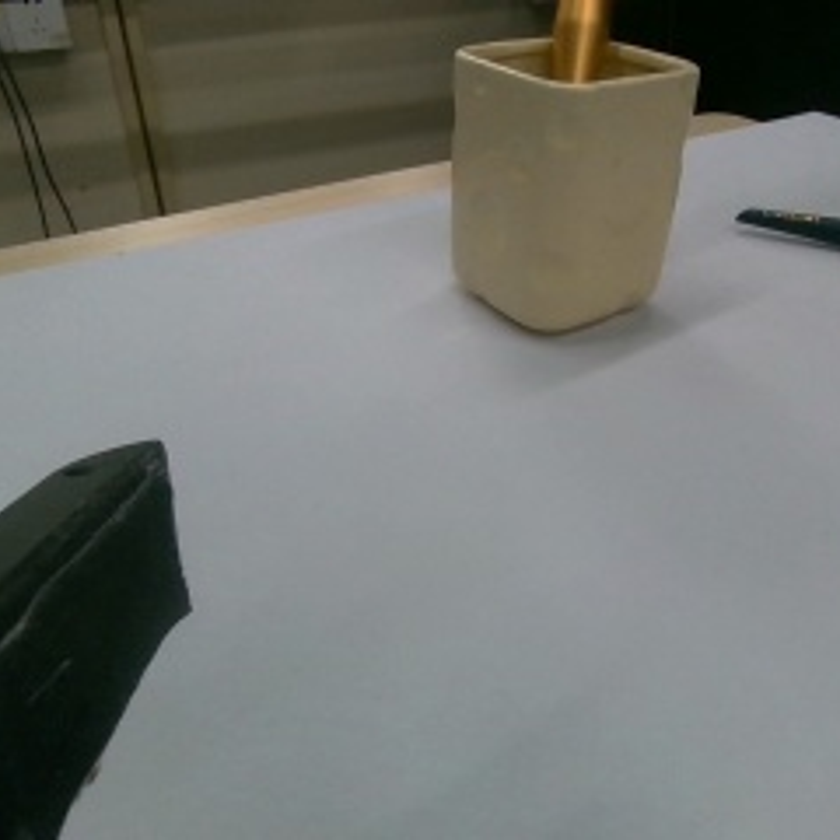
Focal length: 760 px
the cup - width (centimetres) ... 9.8
